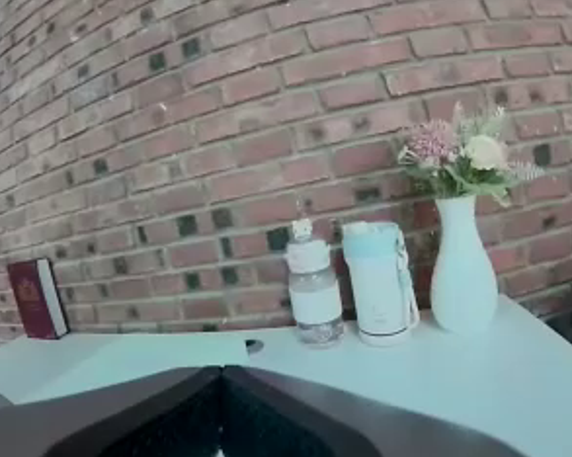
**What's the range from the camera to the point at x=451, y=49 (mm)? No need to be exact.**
Approximately 468 millimetres

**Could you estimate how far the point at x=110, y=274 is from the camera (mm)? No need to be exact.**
Approximately 603 millimetres

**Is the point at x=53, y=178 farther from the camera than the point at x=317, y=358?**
Yep

